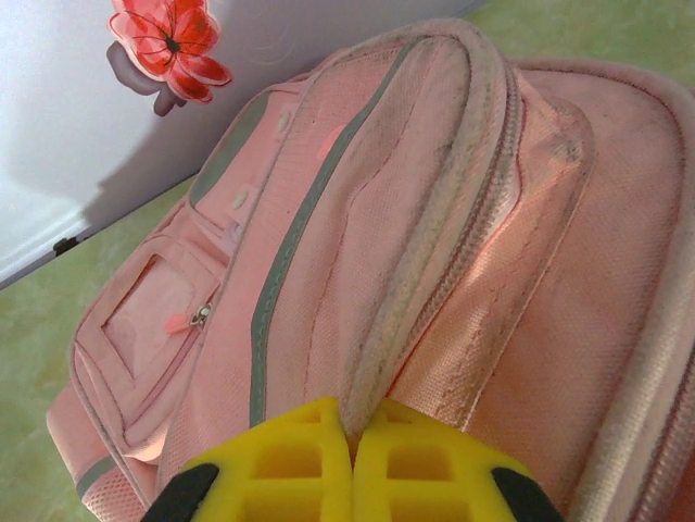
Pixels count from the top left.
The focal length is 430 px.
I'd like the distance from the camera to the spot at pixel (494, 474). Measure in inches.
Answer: 2.4in.
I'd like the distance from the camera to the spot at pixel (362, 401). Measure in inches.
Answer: 3.0in.
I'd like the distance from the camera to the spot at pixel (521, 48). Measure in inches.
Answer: 15.6in.
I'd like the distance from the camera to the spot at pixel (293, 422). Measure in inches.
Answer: 3.1in.
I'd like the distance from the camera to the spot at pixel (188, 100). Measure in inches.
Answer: 14.5in.
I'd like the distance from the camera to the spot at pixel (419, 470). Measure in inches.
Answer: 2.8in.
